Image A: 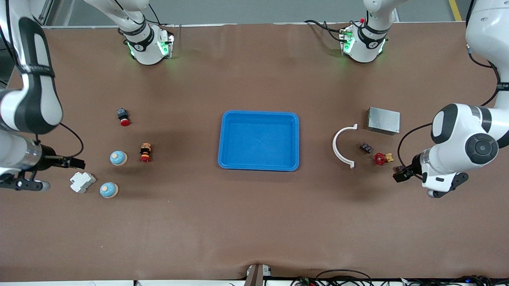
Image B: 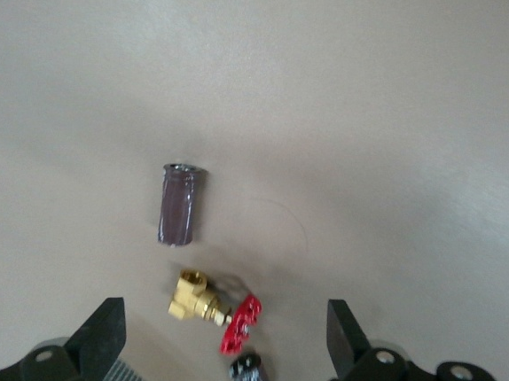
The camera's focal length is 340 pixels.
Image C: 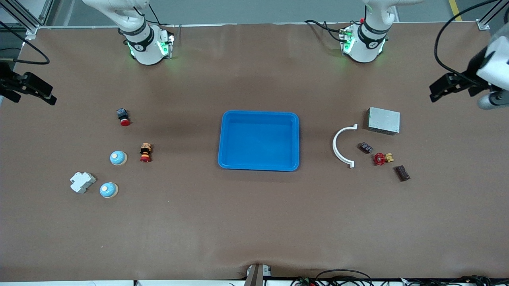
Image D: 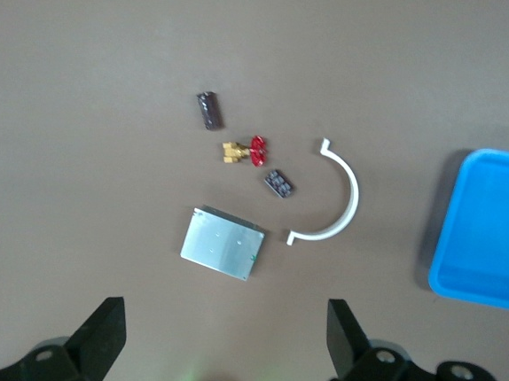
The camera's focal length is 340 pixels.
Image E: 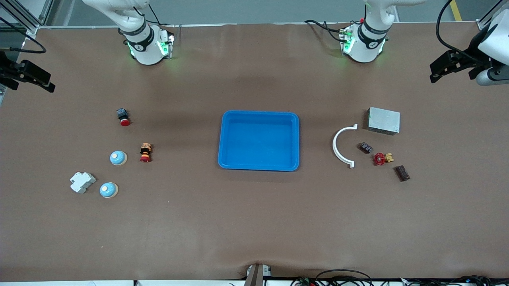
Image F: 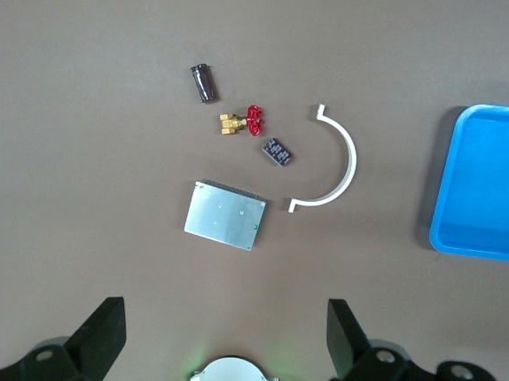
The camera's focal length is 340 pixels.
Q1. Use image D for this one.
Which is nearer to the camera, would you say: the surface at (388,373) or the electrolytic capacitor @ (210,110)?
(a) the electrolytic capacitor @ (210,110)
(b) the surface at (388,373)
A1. (b)

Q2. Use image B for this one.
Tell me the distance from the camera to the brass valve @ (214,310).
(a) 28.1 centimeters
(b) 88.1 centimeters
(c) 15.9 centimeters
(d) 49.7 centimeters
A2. (a)

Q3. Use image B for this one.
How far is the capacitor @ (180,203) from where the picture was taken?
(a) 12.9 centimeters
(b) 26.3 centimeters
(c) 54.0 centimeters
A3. (b)

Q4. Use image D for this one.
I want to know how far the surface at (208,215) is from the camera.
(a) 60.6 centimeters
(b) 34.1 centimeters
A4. (a)

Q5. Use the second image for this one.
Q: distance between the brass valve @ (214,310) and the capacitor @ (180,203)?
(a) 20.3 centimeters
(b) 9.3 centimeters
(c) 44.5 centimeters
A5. (b)

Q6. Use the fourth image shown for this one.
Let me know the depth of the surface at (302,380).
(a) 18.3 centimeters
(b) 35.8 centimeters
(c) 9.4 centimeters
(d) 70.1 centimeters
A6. (d)

